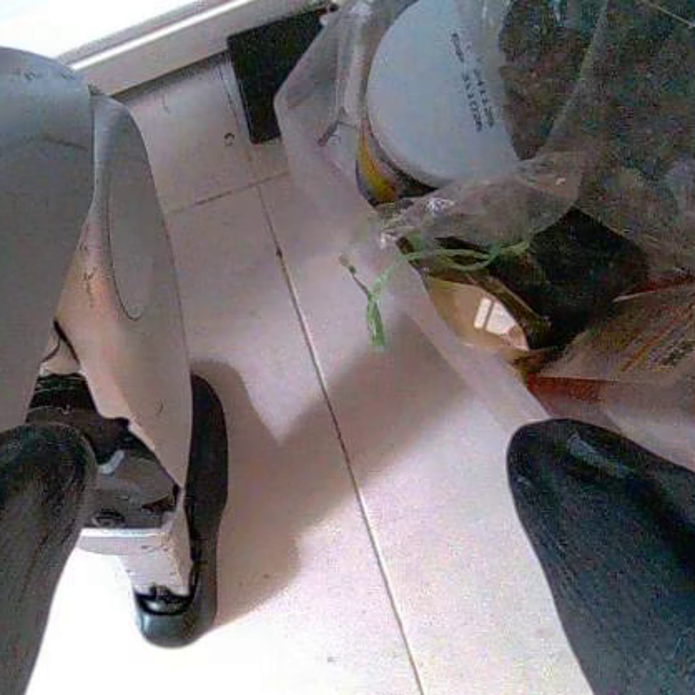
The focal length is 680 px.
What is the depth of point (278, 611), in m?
0.556
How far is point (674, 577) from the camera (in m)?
0.066
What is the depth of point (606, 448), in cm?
8.1
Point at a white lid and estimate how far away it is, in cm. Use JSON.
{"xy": [436, 123], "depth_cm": 22.0}
